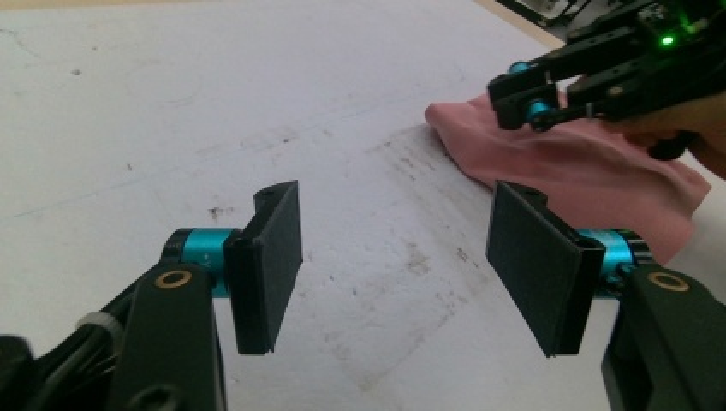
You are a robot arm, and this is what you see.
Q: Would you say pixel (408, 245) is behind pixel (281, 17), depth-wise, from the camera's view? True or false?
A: false
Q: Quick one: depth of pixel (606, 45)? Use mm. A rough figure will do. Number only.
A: 228
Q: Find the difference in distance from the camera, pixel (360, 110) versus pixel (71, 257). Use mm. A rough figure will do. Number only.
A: 130
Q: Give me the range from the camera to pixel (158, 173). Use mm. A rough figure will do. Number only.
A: 212
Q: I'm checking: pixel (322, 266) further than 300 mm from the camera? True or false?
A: false
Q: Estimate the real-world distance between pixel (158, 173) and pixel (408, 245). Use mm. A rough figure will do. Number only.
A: 151
